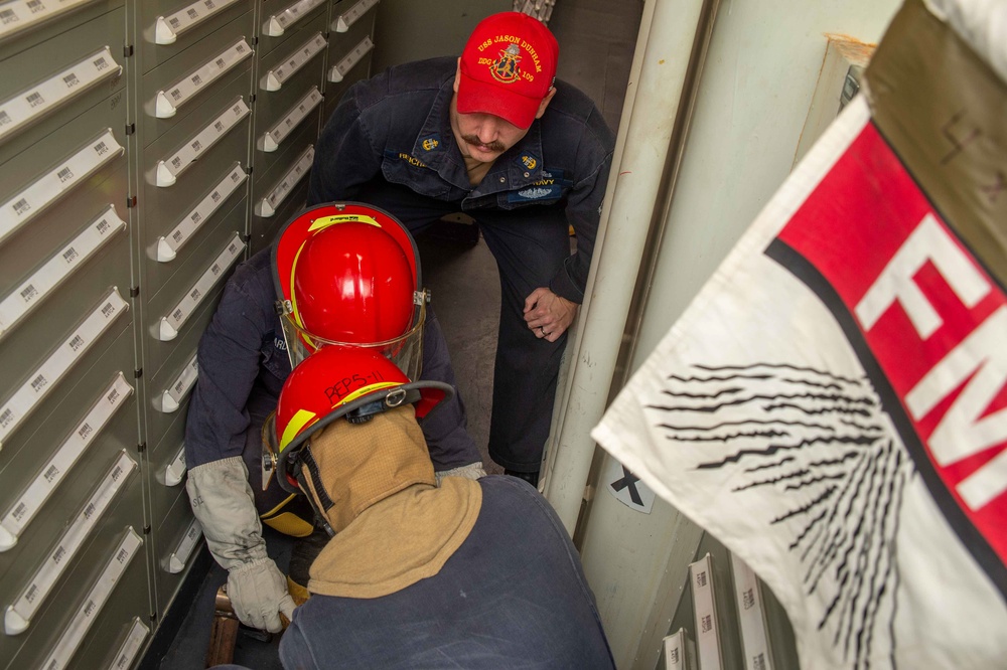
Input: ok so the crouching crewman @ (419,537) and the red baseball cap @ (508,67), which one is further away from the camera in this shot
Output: the red baseball cap
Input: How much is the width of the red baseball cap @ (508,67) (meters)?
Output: approximately 0.193 m
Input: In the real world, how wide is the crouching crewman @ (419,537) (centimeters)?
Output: approximately 45.5 cm
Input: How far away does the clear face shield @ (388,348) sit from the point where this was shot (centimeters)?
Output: approximately 255.1 cm
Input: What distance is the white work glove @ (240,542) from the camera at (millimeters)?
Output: approximately 2607 mm
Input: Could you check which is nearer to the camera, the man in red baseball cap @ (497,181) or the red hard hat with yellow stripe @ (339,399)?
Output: the red hard hat with yellow stripe
